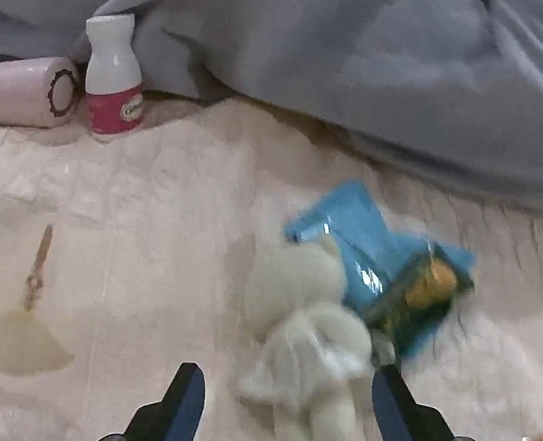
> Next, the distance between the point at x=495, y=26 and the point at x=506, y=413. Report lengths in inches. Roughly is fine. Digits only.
10
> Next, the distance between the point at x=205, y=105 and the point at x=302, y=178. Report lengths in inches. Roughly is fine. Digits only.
5
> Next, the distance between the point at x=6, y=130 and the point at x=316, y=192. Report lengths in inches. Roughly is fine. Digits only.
12
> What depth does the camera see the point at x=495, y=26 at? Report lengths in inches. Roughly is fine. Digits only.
8
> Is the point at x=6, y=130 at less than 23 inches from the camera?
yes
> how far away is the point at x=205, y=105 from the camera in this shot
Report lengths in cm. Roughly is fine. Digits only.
34
